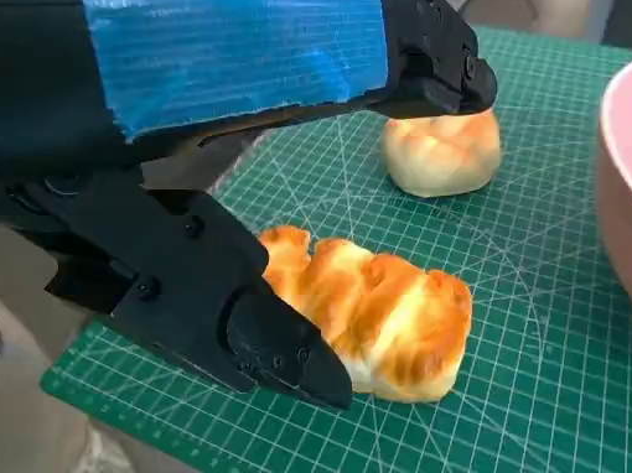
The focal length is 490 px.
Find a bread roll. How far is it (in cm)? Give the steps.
Location: (444, 156)
Opposite edges: (386, 160), (499, 149)
Size in the image = sqrt((499 - 386)^2 + (160 - 149)^2) = 114 px
Actual size: about 7.0 cm
Depth = focal length * actual size / size in the image = 490 * 7.0 / 114 = 30.1 cm
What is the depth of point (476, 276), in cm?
26.1
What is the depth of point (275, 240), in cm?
22.3
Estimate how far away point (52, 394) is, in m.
0.22
